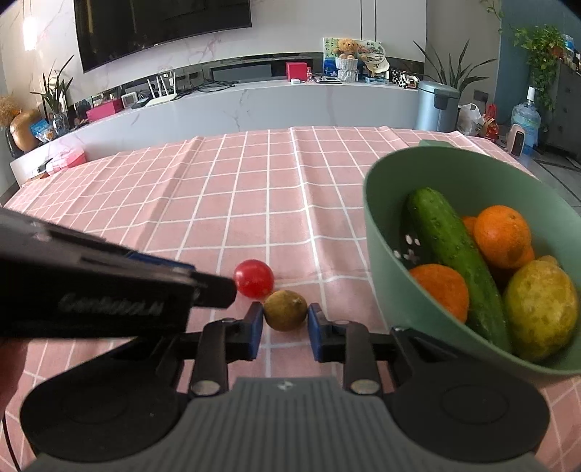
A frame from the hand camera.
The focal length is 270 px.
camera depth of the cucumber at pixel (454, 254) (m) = 0.144
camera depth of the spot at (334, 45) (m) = 1.358
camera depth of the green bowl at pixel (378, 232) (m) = 0.110
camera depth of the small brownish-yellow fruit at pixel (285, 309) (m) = 0.132
